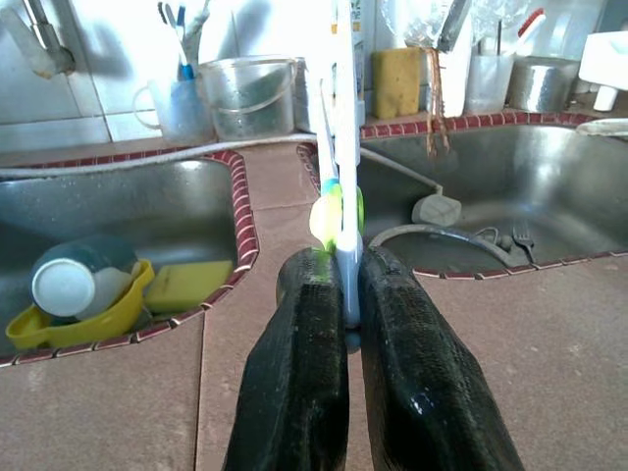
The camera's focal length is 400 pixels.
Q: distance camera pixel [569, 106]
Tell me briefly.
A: Estimated at 568 mm.
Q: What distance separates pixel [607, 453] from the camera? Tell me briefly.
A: The camera is 148 mm from pixel [607, 453].
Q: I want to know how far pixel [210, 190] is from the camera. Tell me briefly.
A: I'd estimate 483 mm.
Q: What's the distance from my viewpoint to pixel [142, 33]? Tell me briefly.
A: Close to 484 mm.
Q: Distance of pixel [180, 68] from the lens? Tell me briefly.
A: It's 452 mm away.
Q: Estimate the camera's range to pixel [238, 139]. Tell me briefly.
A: The camera is 465 mm from pixel [238, 139].
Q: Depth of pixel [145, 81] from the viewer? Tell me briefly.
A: Pixel [145, 81] sits about 511 mm away.
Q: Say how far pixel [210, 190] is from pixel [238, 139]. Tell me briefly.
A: My estimate is 72 mm.
